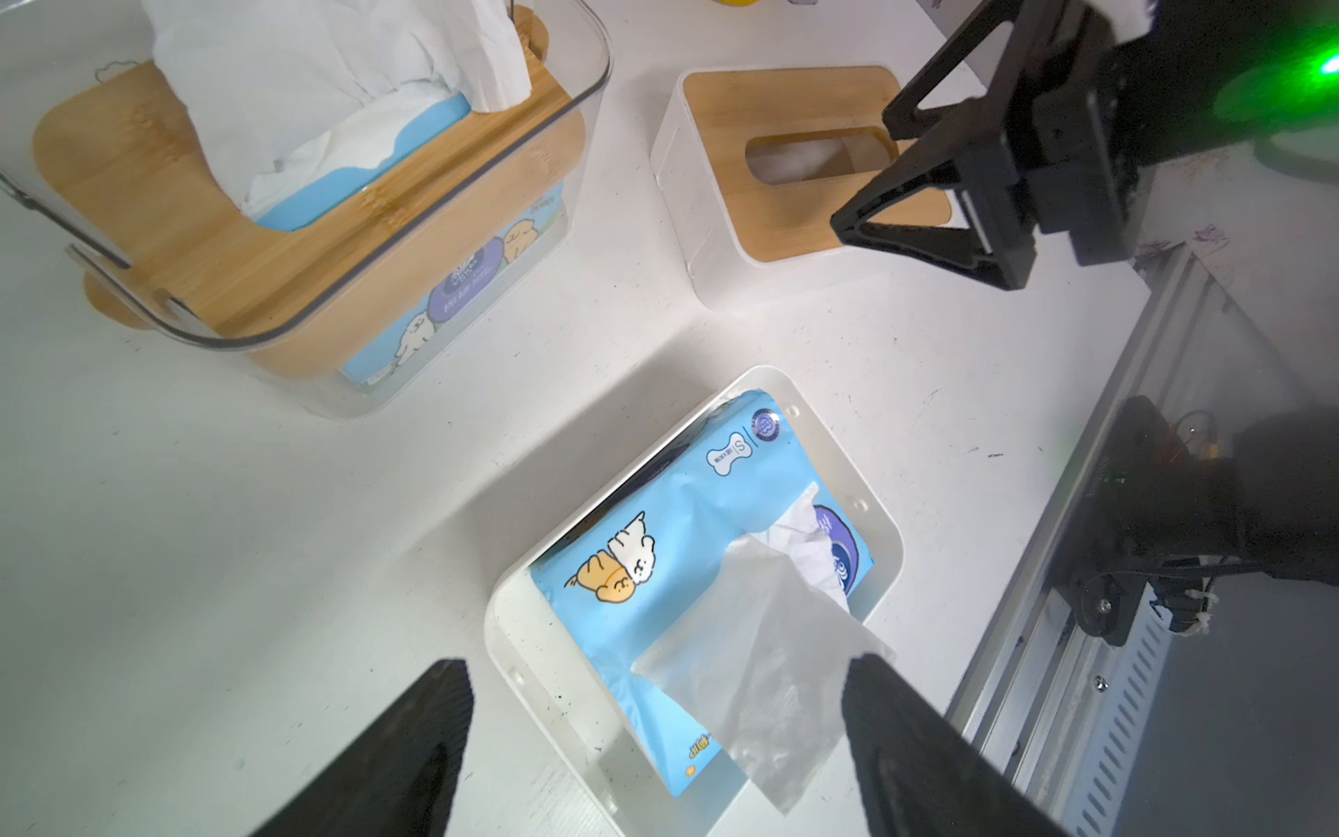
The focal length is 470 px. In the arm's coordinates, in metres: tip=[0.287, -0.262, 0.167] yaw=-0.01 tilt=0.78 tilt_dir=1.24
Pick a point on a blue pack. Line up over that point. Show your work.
Blue pack: at (630, 570)
Where the gripper would land: (589, 616)
Error right in the image: about 0.016 m
Error up in the image: about 0.016 m
Image right, in the arm's axes = (cos(yaw), sin(yaw)) = (cos(-0.01), sin(-0.01)) = (1.000, -0.010)
Image up, in the arm's axes = (-sin(yaw), cos(yaw)) = (0.010, 1.000)
Move = error right * image right + error up * image up = 0.016 * (1.000, -0.010) + 0.016 * (0.010, 1.000) = (0.016, 0.016) m
Goal = tip + move = (0.287, -0.262) + (0.016, 0.016) = (0.303, -0.246) m
Length of the move = sqrt(0.016^2 + 0.016^2) = 0.023 m
Lined up before moving (within 0.02 m)? 0.023 >= 0.02, so no
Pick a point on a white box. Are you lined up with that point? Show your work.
White box: at (537, 655)
Where the gripper would land: (589, 616)
Error right in the image: about -0.014 m
Error up in the image: about -0.024 m
Image right, in the arm's axes = (cos(yaw), sin(yaw)) = (cos(-0.01), sin(-0.01)) = (1.000, -0.010)
Image up, in the arm's axes = (-sin(yaw), cos(yaw)) = (0.010, 1.000)
Move = error right * image right + error up * image up = -0.014 * (1.000, -0.010) + (-0.024) * (0.010, 1.000) = (-0.014, -0.024) m
Goal = tip + move = (0.287, -0.262) + (-0.014, -0.024) = (0.273, -0.286) m
Length of the move = sqrt((-0.014)^2 + (-0.024)^2) = 0.028 m
Lined up (within 0.02 m)? 0.028 >= 0.02, so no
